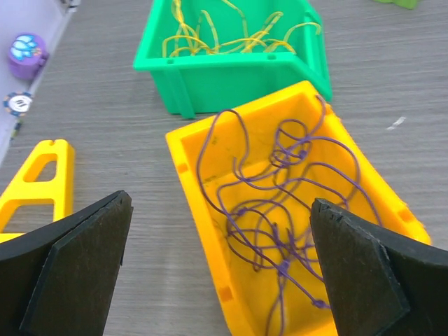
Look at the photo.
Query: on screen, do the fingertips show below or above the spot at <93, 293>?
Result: above
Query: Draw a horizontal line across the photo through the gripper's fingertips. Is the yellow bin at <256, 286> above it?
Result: no
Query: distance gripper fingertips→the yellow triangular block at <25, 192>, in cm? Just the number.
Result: 24.5
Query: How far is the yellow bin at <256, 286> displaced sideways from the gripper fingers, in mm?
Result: 26 right
